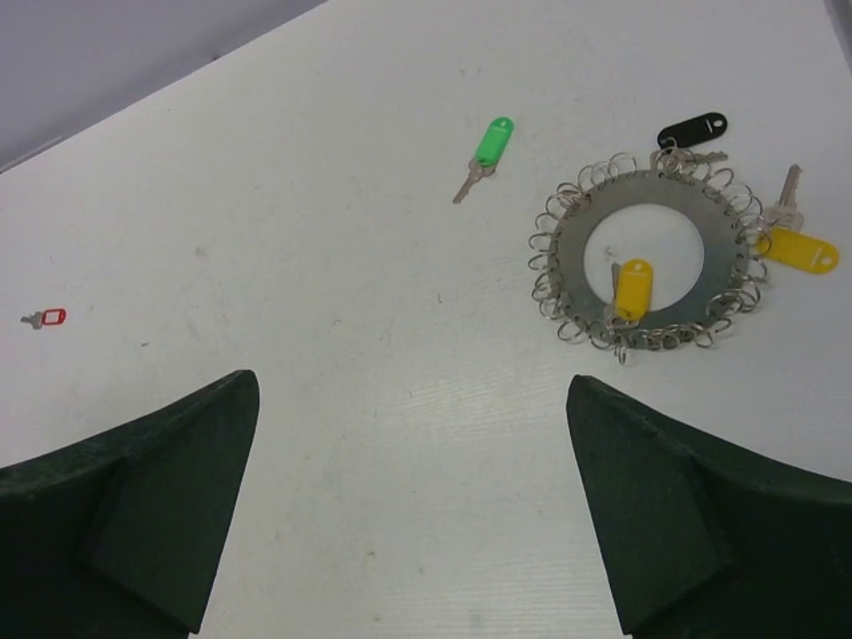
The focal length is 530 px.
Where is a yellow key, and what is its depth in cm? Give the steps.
Position in the image: (633, 289)
Edges: (629, 321), (638, 259)
Span in the image = √((638 − 629)² + (321 − 259)²) = 63 px
Real span ≈ 4.8 cm
Depth = focal length × real span ÷ span in the image = 530 × 4.8 ÷ 63 = 40.4 cm
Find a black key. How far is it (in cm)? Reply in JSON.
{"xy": [695, 132], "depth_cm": 39.5}
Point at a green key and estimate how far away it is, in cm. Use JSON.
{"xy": [494, 143], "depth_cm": 46.3}
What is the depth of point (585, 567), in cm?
36.9
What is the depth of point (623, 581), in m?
0.109
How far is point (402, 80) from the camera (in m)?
0.528
